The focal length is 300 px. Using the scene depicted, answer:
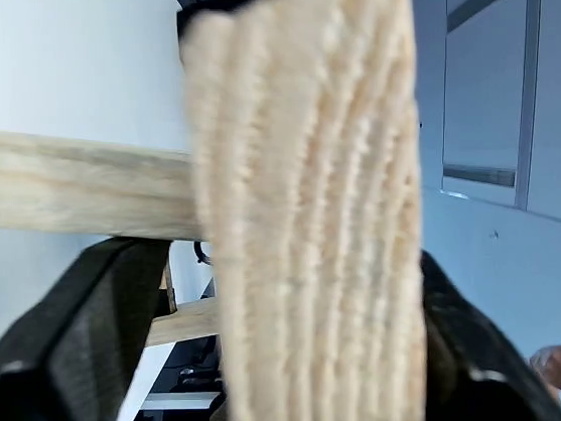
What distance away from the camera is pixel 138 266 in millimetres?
75

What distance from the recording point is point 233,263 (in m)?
0.057

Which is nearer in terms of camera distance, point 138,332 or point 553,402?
point 553,402

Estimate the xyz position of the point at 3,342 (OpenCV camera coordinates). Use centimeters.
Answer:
(-5.0, 2.4, 5.2)

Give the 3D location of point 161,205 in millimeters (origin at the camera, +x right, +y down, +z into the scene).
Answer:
(-28, -1, 71)

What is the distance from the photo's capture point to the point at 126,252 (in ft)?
0.232

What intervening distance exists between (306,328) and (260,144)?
0.036 m

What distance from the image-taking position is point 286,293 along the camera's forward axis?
0.057 m

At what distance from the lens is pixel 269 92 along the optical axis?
0.057 m

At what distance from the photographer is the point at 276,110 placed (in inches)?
2.24

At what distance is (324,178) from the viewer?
0.058 meters

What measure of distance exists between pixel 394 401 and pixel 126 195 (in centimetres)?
7.0

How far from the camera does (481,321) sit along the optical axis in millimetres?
59

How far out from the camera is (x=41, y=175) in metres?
0.064

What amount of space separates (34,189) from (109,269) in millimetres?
23

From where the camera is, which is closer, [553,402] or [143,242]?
[553,402]

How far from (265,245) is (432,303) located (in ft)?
0.118

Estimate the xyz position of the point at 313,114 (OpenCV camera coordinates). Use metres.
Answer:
(0.006, -0.018, 0.057)

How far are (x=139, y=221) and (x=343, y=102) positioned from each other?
0.052 m

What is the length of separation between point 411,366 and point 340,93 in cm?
5.3
